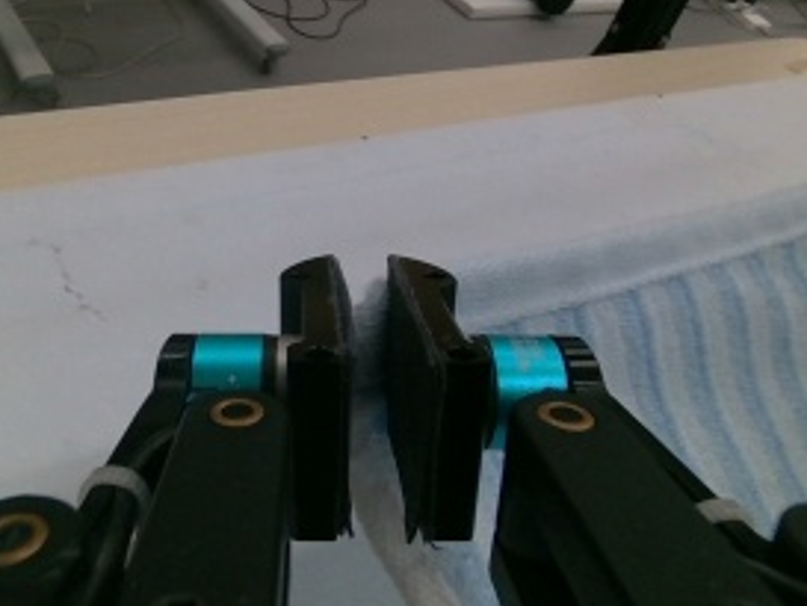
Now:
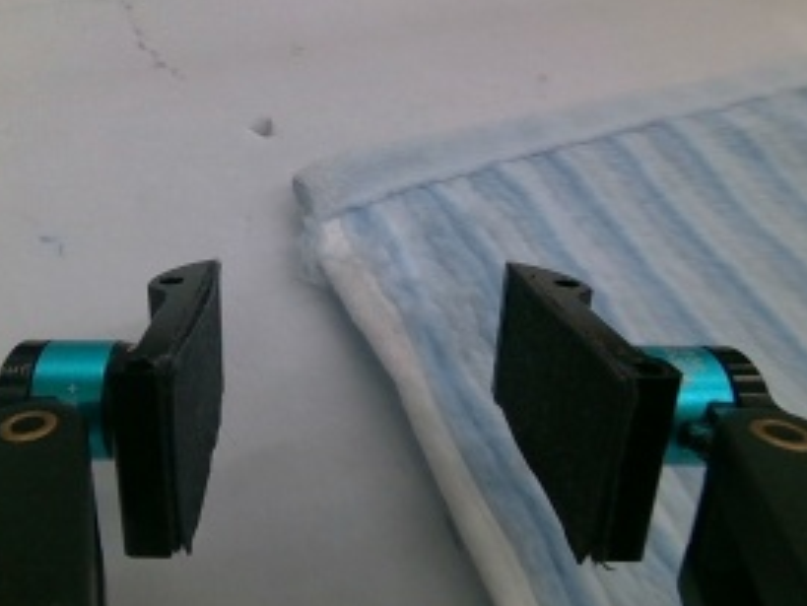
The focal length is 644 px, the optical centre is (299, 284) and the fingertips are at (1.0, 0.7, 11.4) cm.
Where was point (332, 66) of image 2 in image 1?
[234, 299]
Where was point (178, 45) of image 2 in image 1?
[101, 286]
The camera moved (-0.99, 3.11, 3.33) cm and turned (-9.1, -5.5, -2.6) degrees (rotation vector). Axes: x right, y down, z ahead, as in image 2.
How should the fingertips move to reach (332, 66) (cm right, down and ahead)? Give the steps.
Match in image 1: (234, 299)
Lens distortion: small
Without the rotation = (234, 299) rotated by (9.1, 5.5, 2.6) degrees = (298, 195)
Disparity in y = 195 − 66 = 129 px
Pixels from centre = 195 − 284 = -89 px
Depth = (focal length × move down − pixels from centre × move ahead) / disparity = (644 × 3.11 − (-89) × 3.33) / 129 = (2002.84 − (-296.37)) / 129 = 2299.21 / 129 = 17.8 cm
Right of the camera = (x − centre x) × depth / focal length = (332 − 299) × 17.8 / 644 = 0.9 cm
Down from the camera = (y − centre y) × depth / focal length = (66 − 284) × 17.8 / 644 = -6.0 cm
From the fingertips = (right, down, depth) − fingertips = (0.9, -6.0, 17.8) − (1.0, 0.7, 11.4) = (-0.1, -6.7, 6.4) cm
Between the fingers? no
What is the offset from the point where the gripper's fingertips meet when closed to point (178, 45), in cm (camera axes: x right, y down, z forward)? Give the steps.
Match in image 1: (101, 286)
Lens distortion: small
Without the rotation = (101, 286) rotated by (9.1, 5.5, 2.6) degrees = (167, 177)
Disparity in y = 177 − 45 = 132 px
Pixels from centre = 177 − 284 = -107 px
Depth = (focal length × move down − pixels from centre × move ahead) / disparity = (644 × 3.11 − (-107) × 3.33) / 132 = (2002.84 − (-356.31)) / 132 = 2359.15 / 132 = 17.9 cm
Right of the camera = (x − centre x) × depth / focal length = (178 − 299) × 17.9 / 644 = -3.4 cm
Down from the camera = (y − centre y) × depth / focal length = (45 − 284) × 17.9 / 644 = -6.6 cm
From the fingertips = (right, down, depth) − fingertips = (-3.4, -6.6, 17.9) − (1.0, 0.7, 11.4) = (-4.4, -7.3, 6.5) cm
Between the fingers? no
